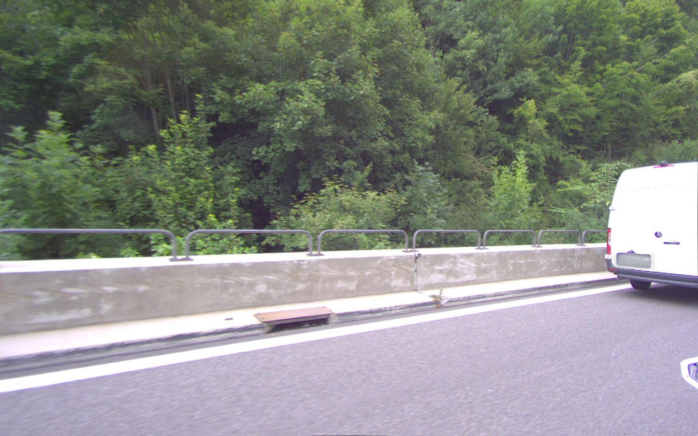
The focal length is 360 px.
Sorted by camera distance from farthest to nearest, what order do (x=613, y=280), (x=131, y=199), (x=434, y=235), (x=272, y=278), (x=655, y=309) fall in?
(x=434, y=235), (x=131, y=199), (x=613, y=280), (x=655, y=309), (x=272, y=278)

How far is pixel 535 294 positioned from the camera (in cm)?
721

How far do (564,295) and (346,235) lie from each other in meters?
5.01

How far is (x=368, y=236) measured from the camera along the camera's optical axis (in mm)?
10524

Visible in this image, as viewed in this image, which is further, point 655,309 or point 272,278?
point 655,309

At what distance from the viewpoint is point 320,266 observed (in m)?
5.79

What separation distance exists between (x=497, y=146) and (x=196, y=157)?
1901 centimetres

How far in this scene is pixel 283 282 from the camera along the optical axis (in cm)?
549

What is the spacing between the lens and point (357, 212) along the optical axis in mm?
9790

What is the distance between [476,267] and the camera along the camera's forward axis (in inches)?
301

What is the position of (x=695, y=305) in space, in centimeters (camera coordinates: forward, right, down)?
(651, 625, 149)

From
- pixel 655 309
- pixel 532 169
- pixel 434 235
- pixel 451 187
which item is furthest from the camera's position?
pixel 532 169

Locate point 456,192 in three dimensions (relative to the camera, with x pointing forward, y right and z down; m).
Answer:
(19.08, 5.56, -1.46)

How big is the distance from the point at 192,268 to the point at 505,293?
5776mm

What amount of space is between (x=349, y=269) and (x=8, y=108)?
39.7 ft

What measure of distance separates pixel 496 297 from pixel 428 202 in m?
7.19

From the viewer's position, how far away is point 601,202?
6.74 m

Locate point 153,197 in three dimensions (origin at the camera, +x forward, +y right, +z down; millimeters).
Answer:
(10206, -5654, -645)

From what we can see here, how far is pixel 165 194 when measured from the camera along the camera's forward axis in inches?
414

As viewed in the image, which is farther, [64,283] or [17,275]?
[64,283]

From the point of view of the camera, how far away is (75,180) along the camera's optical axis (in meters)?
7.53

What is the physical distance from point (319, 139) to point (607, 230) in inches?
391

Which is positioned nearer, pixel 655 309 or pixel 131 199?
pixel 655 309
